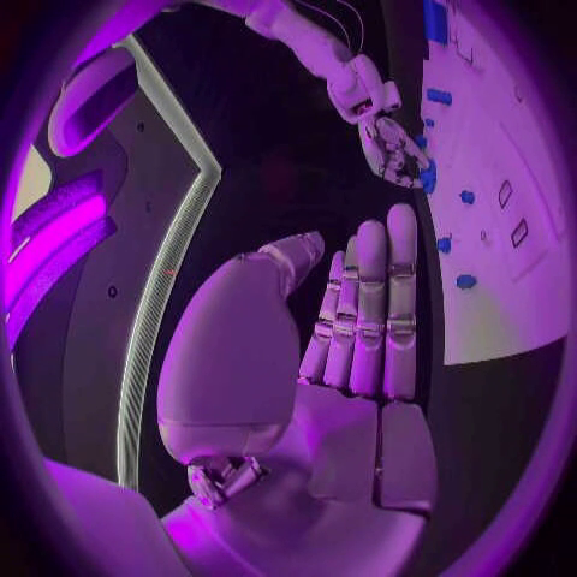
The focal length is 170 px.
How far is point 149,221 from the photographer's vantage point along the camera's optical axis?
0.930m

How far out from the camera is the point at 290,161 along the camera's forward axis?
105.3 cm

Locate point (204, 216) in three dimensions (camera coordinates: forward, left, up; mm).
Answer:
(1273, 777, 507)

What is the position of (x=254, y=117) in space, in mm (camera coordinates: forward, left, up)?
(1027, 311, 1113)

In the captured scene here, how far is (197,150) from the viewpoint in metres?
1.152

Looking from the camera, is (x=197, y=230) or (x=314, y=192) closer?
(x=314, y=192)

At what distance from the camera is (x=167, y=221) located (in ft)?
3.481

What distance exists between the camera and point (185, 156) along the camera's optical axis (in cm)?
108.2

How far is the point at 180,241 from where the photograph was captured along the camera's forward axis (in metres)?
1.163

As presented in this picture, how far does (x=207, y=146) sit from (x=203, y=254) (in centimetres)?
90.8

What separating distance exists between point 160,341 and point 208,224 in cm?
89.0

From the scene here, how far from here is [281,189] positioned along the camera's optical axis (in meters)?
1.003

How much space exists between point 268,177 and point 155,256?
102.0cm

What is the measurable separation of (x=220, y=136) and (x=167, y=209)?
722 millimetres

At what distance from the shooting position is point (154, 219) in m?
0.960

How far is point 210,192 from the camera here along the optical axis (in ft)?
4.410

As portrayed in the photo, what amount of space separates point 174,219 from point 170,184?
24.6 cm

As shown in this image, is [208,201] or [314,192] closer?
[314,192]

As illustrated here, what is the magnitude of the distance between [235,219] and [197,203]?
0.513m

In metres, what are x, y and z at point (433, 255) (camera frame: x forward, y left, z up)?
(0.271, -0.304, 0.056)
